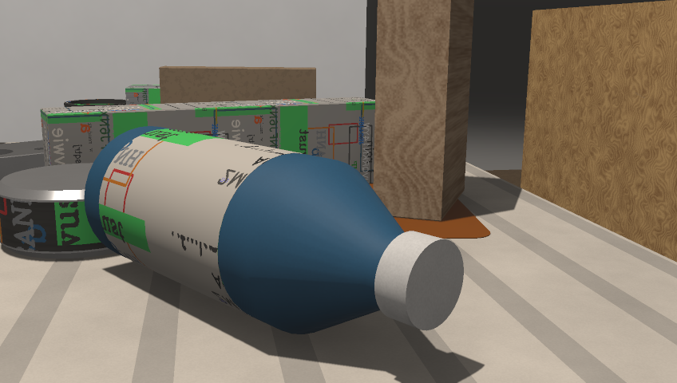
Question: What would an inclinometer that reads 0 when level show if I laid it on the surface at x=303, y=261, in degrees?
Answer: 82 deg

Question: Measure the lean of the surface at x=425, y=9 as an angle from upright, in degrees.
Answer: 0 deg

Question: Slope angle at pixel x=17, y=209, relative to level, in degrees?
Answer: 90 deg

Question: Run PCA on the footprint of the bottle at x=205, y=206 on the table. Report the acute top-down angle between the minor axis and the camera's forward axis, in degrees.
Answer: 46 deg

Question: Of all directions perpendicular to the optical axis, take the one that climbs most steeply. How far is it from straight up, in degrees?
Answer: 13 deg

